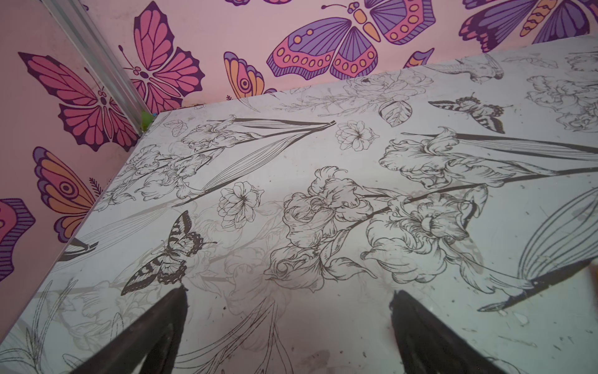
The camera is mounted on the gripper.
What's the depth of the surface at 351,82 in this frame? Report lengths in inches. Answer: 15.4 inches.
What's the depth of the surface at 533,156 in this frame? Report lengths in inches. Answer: 8.7 inches.
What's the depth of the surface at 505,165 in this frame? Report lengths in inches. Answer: 8.6 inches.
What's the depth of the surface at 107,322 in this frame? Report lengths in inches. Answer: 7.1 inches.
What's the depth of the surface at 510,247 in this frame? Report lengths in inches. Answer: 6.6 inches.
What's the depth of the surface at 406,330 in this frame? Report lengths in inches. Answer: 3.3 inches.
